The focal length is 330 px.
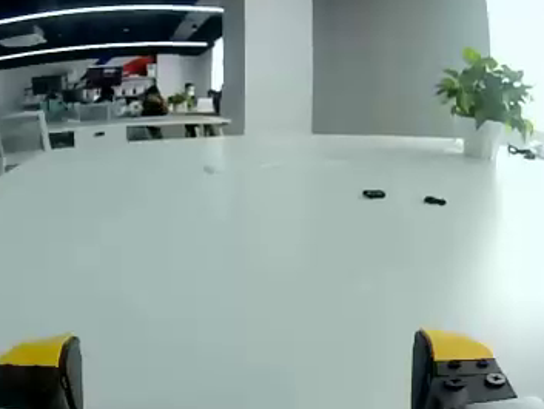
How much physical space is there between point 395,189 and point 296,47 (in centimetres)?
349.2

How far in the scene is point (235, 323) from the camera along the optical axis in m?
0.185

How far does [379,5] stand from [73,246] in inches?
145.77

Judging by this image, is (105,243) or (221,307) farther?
(105,243)

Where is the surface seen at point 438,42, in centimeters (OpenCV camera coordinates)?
(155.5, -142.2, 242.1)

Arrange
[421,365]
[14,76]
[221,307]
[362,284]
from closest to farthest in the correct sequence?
[421,365] → [221,307] → [362,284] → [14,76]

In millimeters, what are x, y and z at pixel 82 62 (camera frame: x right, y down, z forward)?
(-3278, -2482, 4619)

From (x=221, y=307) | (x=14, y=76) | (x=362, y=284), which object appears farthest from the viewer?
(x=14, y=76)

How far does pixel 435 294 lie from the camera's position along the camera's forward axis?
214mm

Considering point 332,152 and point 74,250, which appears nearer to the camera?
point 74,250

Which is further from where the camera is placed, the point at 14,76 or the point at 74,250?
the point at 14,76

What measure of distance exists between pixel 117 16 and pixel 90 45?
0.730 meters

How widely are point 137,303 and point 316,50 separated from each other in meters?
4.523

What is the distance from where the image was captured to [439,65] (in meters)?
2.475

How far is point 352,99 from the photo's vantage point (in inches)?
144.62

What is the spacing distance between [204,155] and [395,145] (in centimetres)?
66.6

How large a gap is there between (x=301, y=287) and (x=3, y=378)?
193 mm

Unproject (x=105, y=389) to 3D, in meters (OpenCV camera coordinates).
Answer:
(-0.076, 0.089, 0.122)

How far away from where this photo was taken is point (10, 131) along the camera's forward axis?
6.279 ft

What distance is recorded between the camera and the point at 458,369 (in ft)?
0.254

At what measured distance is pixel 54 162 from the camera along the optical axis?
0.650m

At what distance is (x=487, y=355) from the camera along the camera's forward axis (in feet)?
0.265

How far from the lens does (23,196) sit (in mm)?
388
